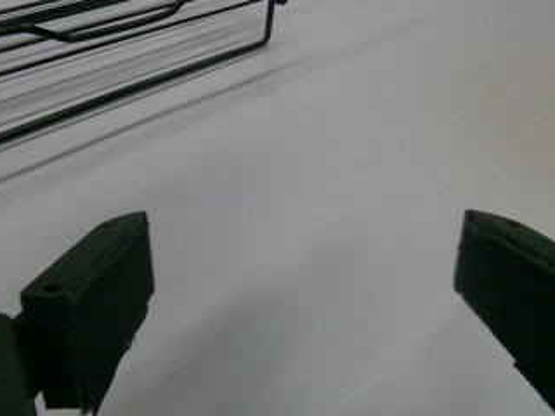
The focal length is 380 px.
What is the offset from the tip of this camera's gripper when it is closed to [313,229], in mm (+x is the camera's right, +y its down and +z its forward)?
(10, 2, 53)

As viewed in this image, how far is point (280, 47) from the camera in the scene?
25.1 cm

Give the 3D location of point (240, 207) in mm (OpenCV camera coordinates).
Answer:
(-17, 0, 170)

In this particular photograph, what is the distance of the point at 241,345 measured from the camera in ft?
0.441

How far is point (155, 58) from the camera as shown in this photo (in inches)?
9.17

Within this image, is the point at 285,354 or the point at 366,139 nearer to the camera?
the point at 285,354

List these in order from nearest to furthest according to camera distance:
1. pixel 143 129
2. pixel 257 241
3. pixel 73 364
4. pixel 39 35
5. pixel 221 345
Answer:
pixel 73 364 → pixel 221 345 → pixel 257 241 → pixel 143 129 → pixel 39 35

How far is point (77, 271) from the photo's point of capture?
6.7 centimetres

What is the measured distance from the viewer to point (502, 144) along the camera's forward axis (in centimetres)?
21.1

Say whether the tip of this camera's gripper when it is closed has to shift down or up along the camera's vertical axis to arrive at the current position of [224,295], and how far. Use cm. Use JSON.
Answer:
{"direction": "down", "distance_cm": 2.6}

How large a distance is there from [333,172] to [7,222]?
14.8cm

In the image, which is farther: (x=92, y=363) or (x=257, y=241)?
(x=257, y=241)

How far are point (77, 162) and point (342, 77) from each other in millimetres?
161

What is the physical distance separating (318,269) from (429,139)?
0.106 meters

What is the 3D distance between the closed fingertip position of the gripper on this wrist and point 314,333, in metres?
0.047

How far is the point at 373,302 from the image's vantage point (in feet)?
0.489

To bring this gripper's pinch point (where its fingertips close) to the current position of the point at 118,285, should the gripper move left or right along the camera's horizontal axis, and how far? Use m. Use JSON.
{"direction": "left", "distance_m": 0.038}

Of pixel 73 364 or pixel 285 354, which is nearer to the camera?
pixel 73 364

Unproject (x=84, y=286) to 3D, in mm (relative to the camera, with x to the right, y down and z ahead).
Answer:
(-34, 14, 64)

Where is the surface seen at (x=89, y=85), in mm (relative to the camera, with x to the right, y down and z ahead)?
(-108, -70, 212)

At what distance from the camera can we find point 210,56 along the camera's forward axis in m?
0.238

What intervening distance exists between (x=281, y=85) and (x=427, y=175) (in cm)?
9.9

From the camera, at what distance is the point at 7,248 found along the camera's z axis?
148 millimetres

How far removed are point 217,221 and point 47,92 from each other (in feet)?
0.430

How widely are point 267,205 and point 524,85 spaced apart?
196 mm

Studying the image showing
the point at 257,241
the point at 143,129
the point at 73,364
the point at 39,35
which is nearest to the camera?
the point at 73,364

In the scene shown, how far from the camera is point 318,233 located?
0.545 ft
